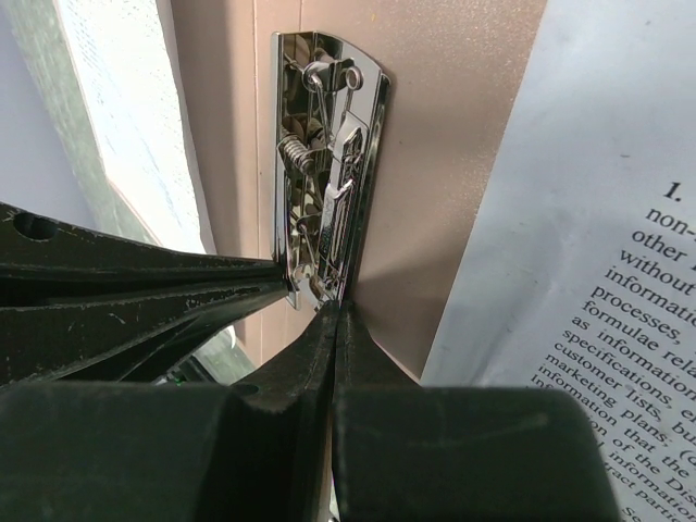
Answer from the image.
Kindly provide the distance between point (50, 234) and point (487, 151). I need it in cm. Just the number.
10.9
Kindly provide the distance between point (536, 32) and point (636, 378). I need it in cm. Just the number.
6.1
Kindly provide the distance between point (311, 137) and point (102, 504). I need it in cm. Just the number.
10.0
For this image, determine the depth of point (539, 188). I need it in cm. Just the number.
7.3
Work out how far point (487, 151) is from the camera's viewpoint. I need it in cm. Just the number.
7.8
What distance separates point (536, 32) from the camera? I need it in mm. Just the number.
64
